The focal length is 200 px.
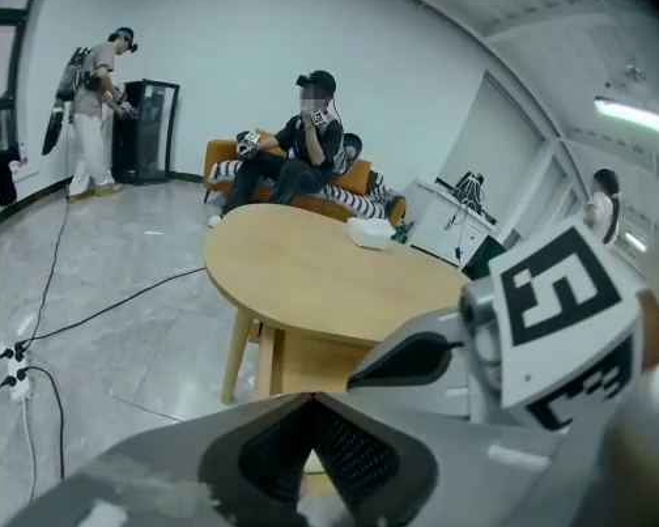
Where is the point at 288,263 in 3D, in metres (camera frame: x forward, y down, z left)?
(0.355, -0.001, 0.075)

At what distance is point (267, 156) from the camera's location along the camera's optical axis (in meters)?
1.277

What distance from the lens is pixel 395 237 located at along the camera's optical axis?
221.9 centimetres

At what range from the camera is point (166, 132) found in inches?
58.29

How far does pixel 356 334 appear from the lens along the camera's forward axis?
10.56 inches

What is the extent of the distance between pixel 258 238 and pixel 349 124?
2.022 metres

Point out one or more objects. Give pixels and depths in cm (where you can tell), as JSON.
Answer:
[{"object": "orange sofa", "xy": [221, 154], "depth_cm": 138.4}, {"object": "black cabinet", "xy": [152, 130]}]

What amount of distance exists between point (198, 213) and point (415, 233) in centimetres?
203.2

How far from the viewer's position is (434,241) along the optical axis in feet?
6.838

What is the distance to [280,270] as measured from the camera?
330 millimetres

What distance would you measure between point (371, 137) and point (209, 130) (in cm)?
166.7

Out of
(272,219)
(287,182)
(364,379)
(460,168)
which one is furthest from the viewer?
(460,168)

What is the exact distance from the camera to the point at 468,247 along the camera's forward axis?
2.145m

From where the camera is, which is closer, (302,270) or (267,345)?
(267,345)

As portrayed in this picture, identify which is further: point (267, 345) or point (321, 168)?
point (321, 168)

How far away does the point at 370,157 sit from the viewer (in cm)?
203.0

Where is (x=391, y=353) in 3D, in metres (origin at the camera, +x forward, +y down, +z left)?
(0.155, 0.075, -0.054)

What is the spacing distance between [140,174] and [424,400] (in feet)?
8.433
